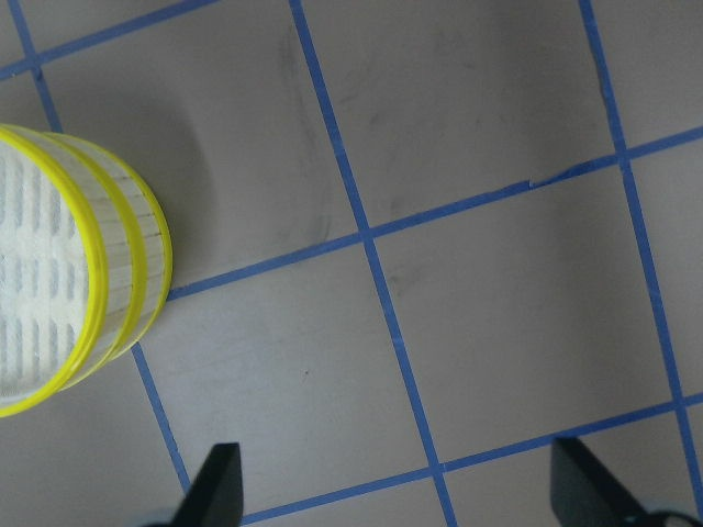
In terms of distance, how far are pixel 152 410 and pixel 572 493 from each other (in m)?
0.458

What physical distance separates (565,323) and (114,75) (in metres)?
0.467

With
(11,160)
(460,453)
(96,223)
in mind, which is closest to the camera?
(96,223)

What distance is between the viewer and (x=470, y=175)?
0.454m

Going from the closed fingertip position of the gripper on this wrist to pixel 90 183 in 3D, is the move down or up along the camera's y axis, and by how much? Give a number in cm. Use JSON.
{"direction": "up", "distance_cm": 11.5}

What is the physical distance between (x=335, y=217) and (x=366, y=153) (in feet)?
0.211

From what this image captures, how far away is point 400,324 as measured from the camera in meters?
0.477

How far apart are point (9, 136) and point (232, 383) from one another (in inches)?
10.93

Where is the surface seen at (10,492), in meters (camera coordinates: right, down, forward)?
(-0.359, 0.240, 0.519)

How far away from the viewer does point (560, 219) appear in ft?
1.500

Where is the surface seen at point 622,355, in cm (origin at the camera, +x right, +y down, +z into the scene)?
(24.7, 8.9, 47.4)

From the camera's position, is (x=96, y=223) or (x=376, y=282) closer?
(x=96, y=223)

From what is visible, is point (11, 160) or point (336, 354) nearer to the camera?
point (11, 160)

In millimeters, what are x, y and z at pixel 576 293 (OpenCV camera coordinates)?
(200, 31, 467)

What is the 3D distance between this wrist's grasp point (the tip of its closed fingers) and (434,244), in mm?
319

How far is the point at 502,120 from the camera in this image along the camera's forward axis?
0.446m

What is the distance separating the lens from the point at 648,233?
1.498 feet

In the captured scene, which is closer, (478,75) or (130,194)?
(130,194)

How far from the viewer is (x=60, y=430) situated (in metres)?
0.506

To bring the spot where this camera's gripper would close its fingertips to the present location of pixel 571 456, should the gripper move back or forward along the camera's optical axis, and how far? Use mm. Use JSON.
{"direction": "back", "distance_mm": 27}

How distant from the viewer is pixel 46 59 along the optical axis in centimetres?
45.1

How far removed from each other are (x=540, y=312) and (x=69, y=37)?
1.614ft

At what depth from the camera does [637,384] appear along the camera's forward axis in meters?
0.478

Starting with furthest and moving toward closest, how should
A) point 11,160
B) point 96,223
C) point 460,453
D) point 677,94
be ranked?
point 460,453, point 677,94, point 11,160, point 96,223

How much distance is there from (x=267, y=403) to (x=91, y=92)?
33.0 centimetres

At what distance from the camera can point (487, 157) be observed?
0.451 m

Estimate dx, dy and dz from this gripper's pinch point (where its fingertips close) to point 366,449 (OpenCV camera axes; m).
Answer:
(-0.003, 0.126, 0.338)
